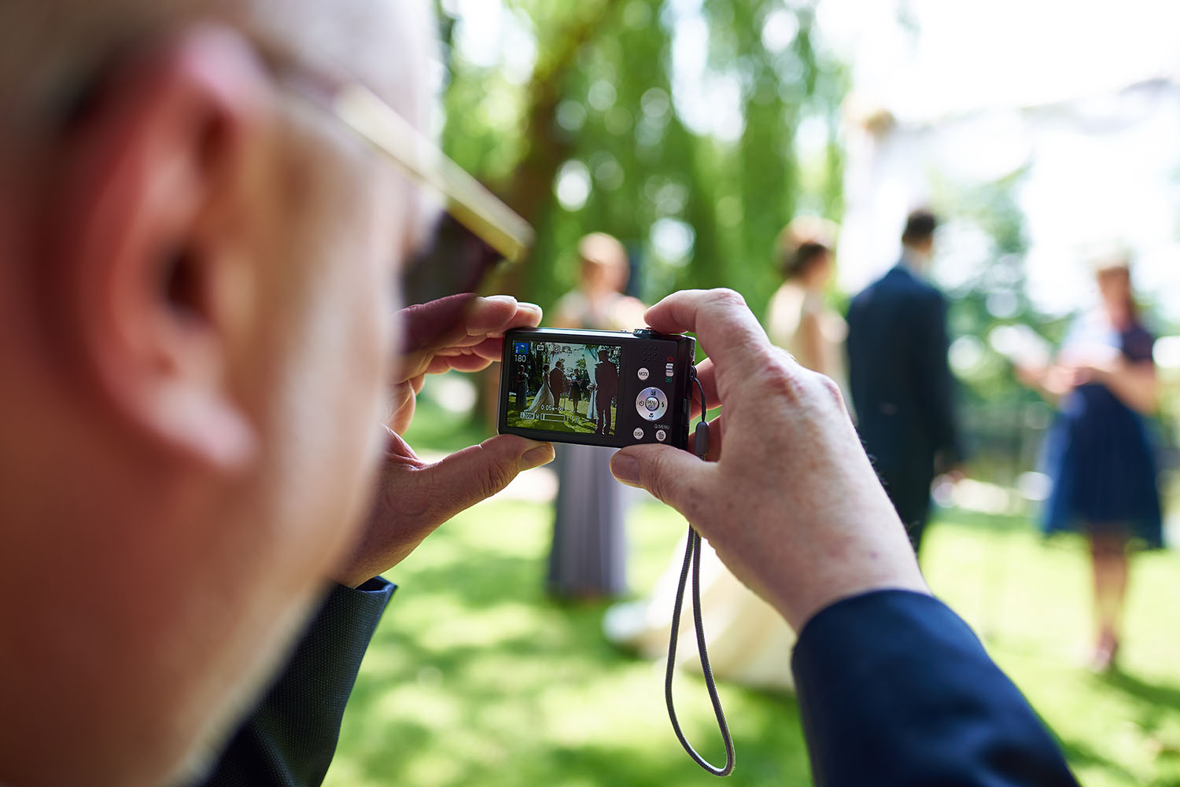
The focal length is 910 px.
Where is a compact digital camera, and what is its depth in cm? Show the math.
Pixel: (596, 387)
Edges: (502, 382), (691, 391)
Size in the image = √((691 − 502)² + (391 − 382)²) = 189 px
True size ≈ 9.7 cm
Depth = focal length × true size / size in the image = 910 × 9.7 / 189 = 46.7 cm
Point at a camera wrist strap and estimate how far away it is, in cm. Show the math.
Pixel: (696, 626)
Edges: (693, 370), (707, 770)
Size in the image = √((707 − 693)² + (770 − 370)²) = 400 px
True size ≈ 18.5 cm
Depth = focal length × true size / size in the image = 910 × 18.5 / 400 = 42.1 cm
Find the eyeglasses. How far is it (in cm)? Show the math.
Pixel: (429, 174)
Edges: (288, 58), (491, 268)
Size in the image = √((491 − 288)² + (268 − 58)²) = 292 px
True size ≈ 8.5 cm
Depth = focal length × true size / size in the image = 910 × 8.5 / 292 = 26.5 cm
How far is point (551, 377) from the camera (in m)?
0.474
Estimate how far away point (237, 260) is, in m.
0.205
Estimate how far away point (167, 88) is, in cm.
19.4
